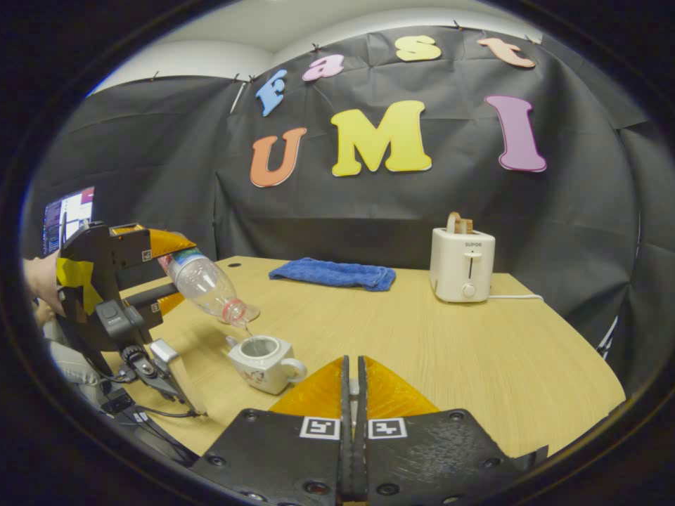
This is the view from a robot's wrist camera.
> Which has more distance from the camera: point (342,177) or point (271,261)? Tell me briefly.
Point (271,261), by depth.
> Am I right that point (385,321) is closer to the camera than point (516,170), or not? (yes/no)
yes
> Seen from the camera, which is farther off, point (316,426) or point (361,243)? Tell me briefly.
Point (361,243) lies farther out.
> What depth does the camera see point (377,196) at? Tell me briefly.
Close to 77.0 cm.
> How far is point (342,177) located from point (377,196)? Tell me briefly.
About 16.8 cm.
